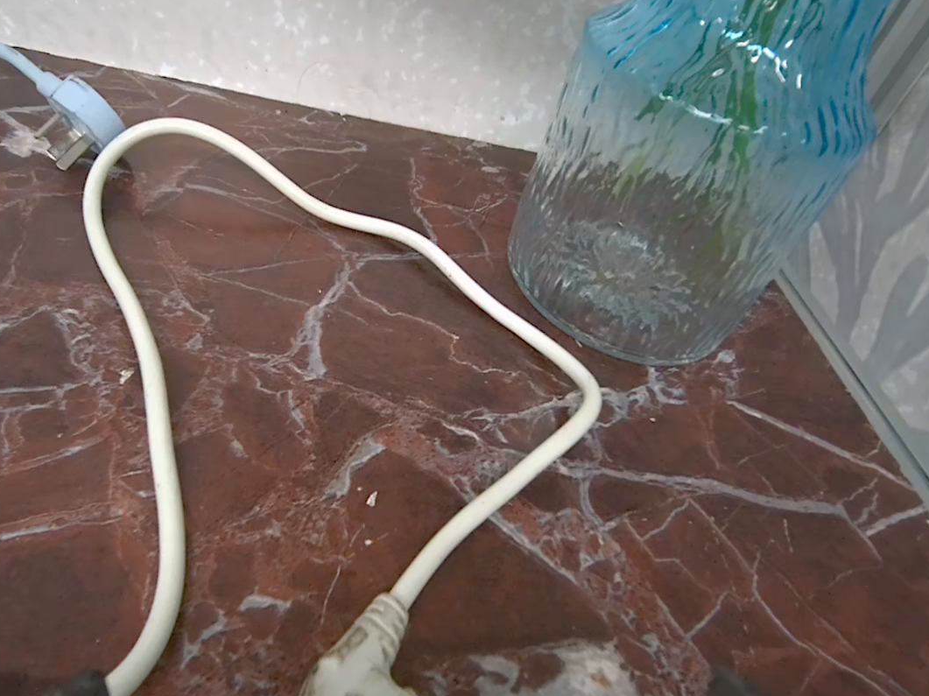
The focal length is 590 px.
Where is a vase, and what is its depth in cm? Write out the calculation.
Position in the image: (710, 133)
Opposite edges: (609, 9), (875, 121)
Span in pixels = √((875 − 609)² + (121 − 9)²) = 289 px
Actual span ≈ 10.9 cm
Distance from the camera = focal length × actual span / span in pixels = 590 × 10.9 / 289 = 22.3 cm
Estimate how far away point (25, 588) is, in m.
0.168
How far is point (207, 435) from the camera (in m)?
0.214
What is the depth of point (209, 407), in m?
0.221
